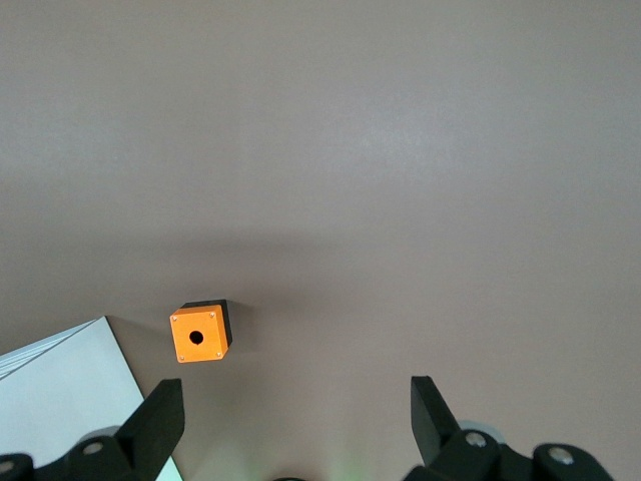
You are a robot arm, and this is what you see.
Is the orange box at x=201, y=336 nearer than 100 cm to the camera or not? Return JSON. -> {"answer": true}
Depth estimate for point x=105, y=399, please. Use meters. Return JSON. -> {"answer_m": 0.592}
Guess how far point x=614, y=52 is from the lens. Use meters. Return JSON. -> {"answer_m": 0.569}
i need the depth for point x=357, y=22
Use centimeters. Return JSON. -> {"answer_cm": 57.3}
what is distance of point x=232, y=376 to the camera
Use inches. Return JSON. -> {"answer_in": 26.7}
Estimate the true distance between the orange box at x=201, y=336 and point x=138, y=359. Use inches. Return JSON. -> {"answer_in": 6.2}
